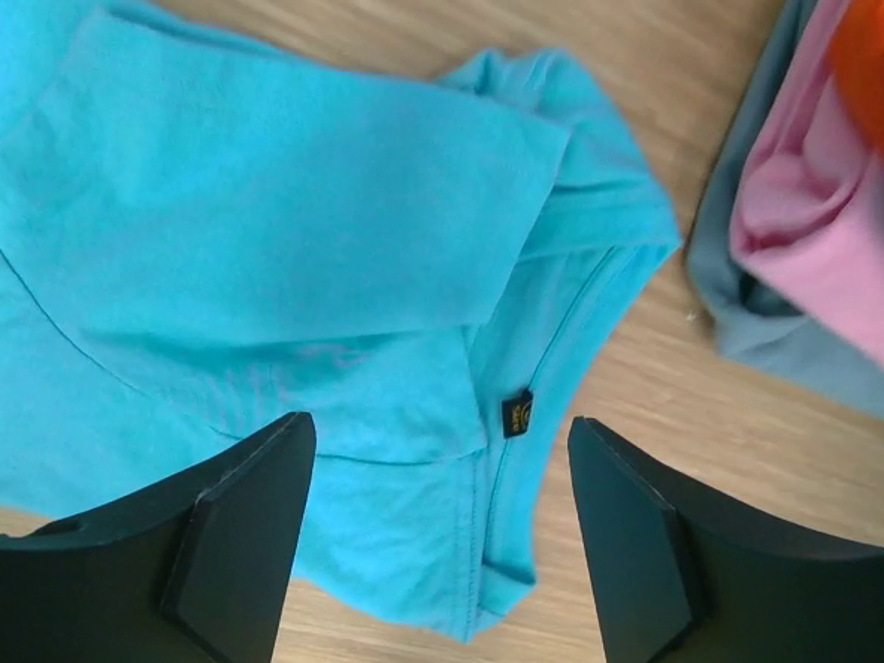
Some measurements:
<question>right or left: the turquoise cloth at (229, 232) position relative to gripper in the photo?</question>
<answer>left</answer>
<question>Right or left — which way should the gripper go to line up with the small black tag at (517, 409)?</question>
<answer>right</answer>
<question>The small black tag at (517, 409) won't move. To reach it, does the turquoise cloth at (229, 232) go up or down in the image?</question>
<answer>down</answer>
